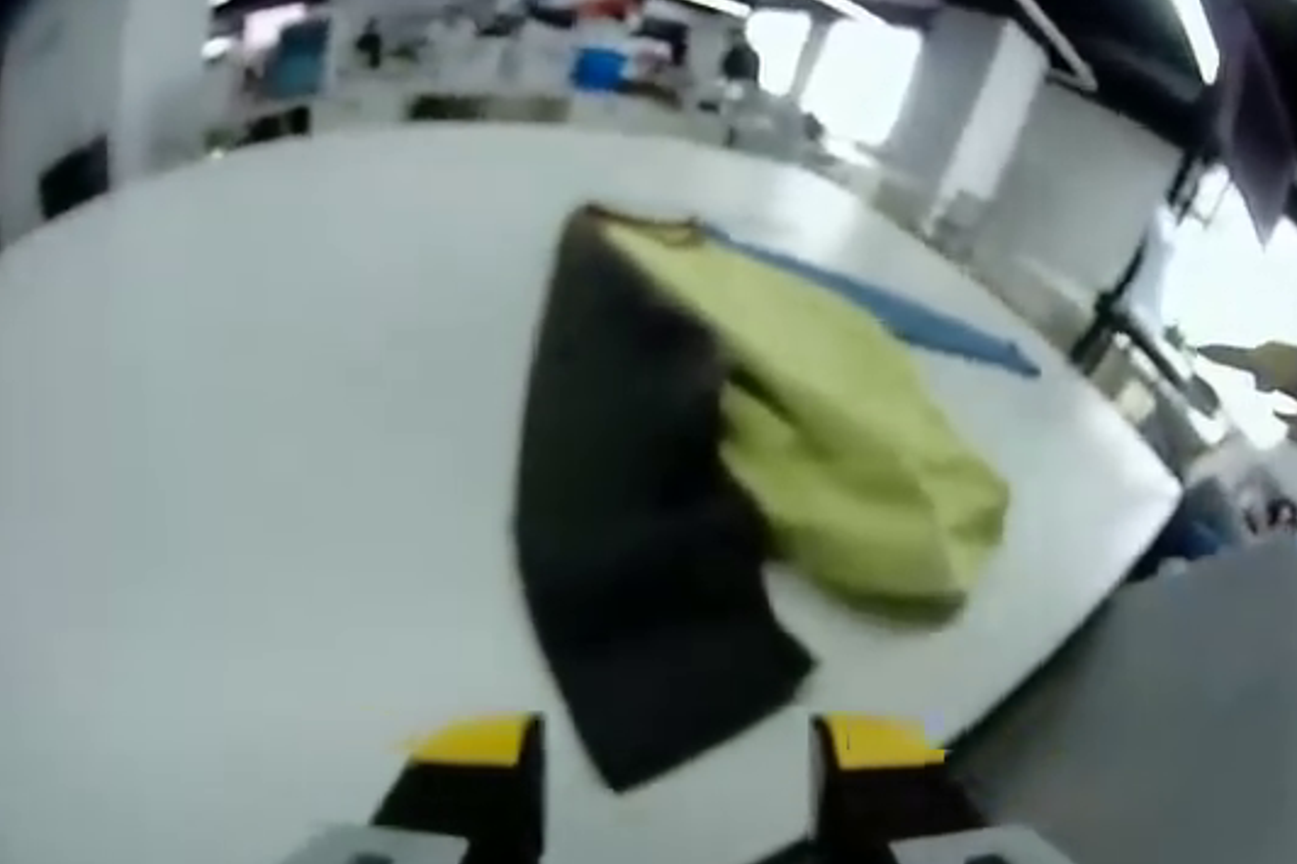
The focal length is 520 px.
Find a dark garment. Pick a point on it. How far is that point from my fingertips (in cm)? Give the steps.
Where the fingertips would meet: pixel (662, 702), depth ≈ 12.4 cm
Dark garment: pixel (670, 655), depth ≈ 17.0 cm
Forward = object depth - fingertip depth = 17.0 - 12.4 = 4.6 cm
Right of the fingertips ≈ 0.2 cm
Down from the fingertips ≈ 0.1 cm
Straight-line distance = √(forward² + right² + down²) = √(4.6² + 0.2² + 0.1²) = 4.6 cm
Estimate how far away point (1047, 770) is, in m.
0.171
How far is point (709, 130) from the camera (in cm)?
210.1
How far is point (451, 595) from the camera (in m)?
0.167
